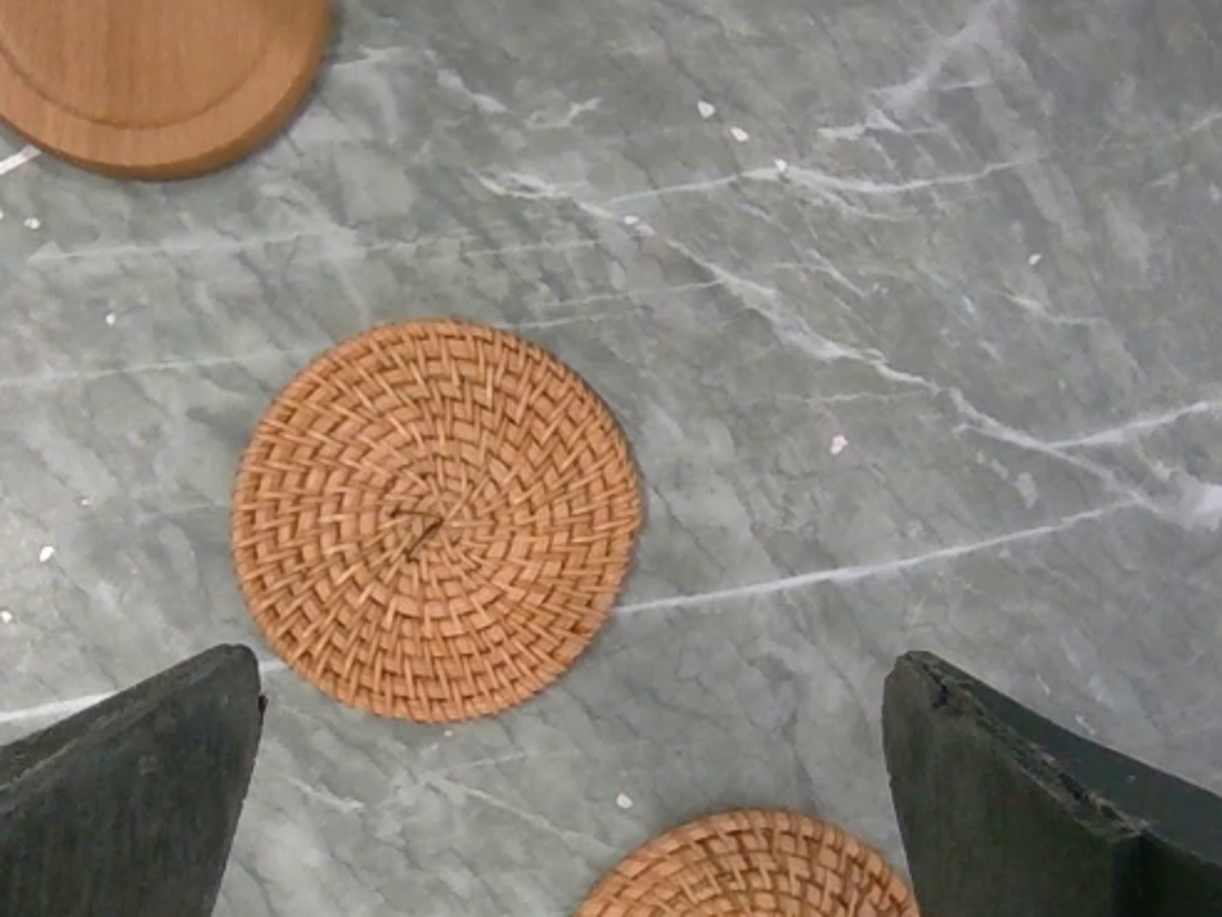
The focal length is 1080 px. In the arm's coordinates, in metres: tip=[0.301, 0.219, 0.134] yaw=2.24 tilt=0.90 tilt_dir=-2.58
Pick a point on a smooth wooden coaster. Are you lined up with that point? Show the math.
Smooth wooden coaster: pixel (132, 50)
Going straight down, the gripper lands at: (529, 629)
Error right in the image ≈ -0.094 m
Error up in the image ≈ 0.138 m
Image right, in the arm's axes = (cos(yaw), sin(yaw)) = (cos(2.24), sin(2.24)) = (-0.620, 0.784)
Image up, in the arm's axes = (-sin(yaw), cos(yaw)) = (-0.784, -0.620)
Move = error right × image right + error up × image up = -0.094 × (-0.620, 0.784) + 0.138 × (-0.784, -0.620) = (-0.050, -0.159) m
Goal = tip + move = (0.301, 0.219) + (-0.050, -0.159) = (0.251, 0.060) m
Length of the move = √((-0.050)² + (-0.159)²) = 0.167 m
Lined up (within 0.02 m)? 0.167 ≥ 0.02, so no
